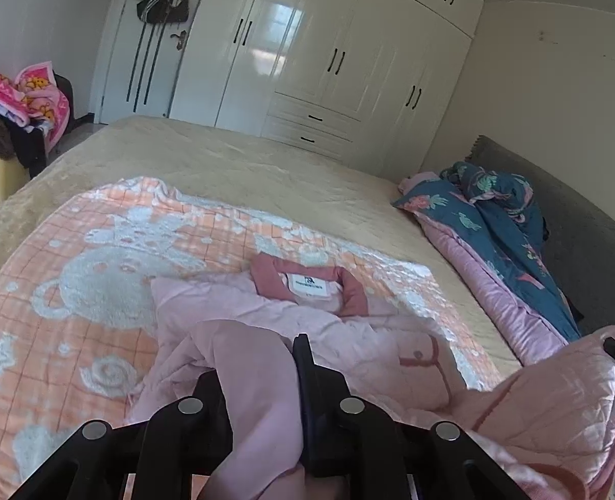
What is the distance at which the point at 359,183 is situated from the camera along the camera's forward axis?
1.623 meters

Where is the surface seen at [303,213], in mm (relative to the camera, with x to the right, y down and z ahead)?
(-12, -113, 967)

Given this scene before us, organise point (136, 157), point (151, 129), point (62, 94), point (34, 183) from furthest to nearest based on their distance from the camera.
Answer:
point (62, 94)
point (151, 129)
point (136, 157)
point (34, 183)

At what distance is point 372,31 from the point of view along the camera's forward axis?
2.178 m

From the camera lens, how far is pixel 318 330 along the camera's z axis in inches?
17.00

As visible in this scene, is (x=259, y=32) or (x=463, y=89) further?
(x=463, y=89)

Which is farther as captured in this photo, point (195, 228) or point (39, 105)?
point (39, 105)

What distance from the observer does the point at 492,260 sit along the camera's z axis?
1.017 m

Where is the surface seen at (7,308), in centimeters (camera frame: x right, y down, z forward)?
(-41.8, 7.5, 28.3)

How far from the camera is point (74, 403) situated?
248mm

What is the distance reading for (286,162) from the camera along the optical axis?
4.653 feet

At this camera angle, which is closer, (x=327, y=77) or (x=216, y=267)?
(x=216, y=267)

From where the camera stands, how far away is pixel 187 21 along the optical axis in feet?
7.113

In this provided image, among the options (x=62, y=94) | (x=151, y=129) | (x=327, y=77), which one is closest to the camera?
(x=151, y=129)

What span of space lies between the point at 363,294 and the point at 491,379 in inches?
15.35

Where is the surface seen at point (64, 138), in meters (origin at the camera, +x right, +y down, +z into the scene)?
(-2.045, -1.020, 1.990)

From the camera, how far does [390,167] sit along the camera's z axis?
2.937 metres

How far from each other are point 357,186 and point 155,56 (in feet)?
7.868

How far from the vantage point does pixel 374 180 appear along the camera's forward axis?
1838 mm

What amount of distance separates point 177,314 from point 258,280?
0.185 meters

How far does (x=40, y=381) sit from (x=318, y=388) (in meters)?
0.366

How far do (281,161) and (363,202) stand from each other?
417 millimetres

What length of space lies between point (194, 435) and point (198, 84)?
2.671m
